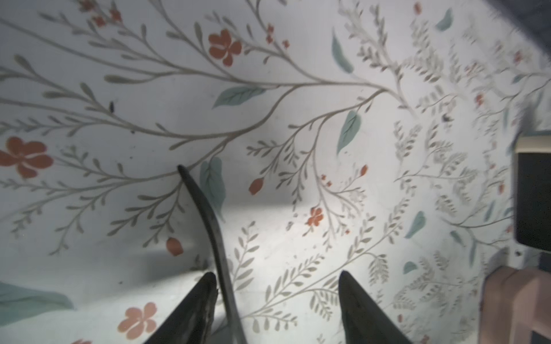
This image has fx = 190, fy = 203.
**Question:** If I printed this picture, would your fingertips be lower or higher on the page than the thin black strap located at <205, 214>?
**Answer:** Lower

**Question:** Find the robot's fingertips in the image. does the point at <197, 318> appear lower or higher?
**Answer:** Lower

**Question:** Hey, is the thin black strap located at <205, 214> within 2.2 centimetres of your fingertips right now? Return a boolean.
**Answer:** False

